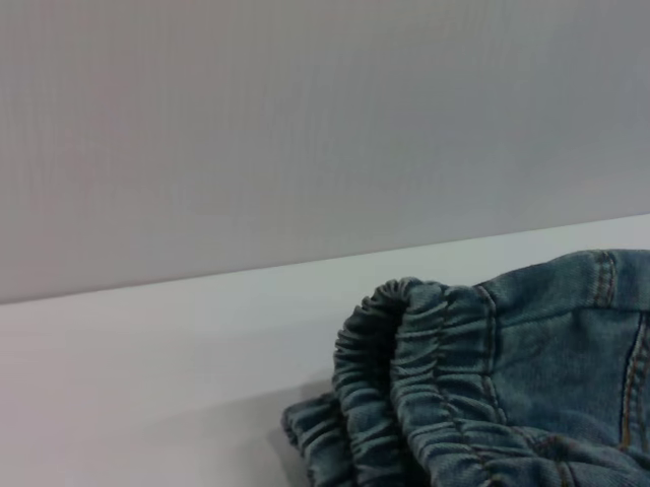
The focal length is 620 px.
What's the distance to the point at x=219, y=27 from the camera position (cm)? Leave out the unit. 35.0
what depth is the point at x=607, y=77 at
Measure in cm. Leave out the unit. 46.3
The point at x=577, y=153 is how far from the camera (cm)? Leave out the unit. 49.9
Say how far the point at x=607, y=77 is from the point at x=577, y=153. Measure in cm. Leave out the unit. 6.3
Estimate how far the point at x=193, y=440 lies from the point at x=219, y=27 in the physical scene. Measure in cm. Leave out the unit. 22.5
